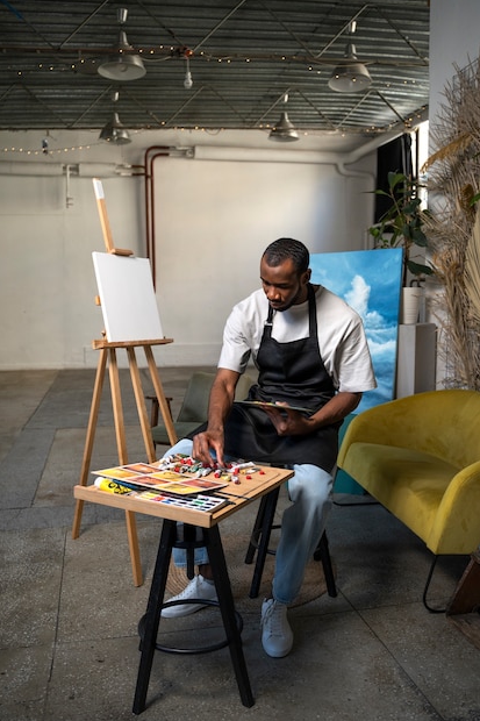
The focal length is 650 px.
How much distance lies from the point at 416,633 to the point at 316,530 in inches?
21.5

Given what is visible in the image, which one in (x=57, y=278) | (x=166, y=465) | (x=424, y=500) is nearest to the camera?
(x=166, y=465)

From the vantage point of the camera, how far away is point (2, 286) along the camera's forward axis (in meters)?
8.99

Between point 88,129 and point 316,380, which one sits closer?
point 316,380

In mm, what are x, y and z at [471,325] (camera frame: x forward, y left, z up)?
(3358, -1194, 183)

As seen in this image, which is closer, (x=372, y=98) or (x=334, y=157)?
(x=372, y=98)

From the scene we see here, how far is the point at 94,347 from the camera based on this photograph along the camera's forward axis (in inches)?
105

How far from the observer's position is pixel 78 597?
247cm

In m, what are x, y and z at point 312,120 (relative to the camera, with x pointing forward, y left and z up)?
(8.72, -0.97, 3.22)

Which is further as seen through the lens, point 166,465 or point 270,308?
point 270,308

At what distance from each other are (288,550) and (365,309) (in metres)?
2.60

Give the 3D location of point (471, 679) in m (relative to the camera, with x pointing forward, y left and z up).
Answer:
(1.94, -0.69, -0.96)

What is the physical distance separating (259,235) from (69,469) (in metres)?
5.98

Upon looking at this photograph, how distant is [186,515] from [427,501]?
108 cm

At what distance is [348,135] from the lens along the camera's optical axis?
9.41 m

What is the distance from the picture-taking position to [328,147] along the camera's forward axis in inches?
374

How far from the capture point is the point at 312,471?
83.2 inches

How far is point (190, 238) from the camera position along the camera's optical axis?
366 inches

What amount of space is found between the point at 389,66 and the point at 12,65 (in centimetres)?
380

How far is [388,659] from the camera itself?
2.05 metres

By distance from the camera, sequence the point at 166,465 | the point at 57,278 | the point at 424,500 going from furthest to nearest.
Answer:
the point at 57,278 → the point at 424,500 → the point at 166,465

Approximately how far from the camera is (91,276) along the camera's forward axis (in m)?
9.17

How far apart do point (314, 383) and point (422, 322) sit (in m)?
2.20
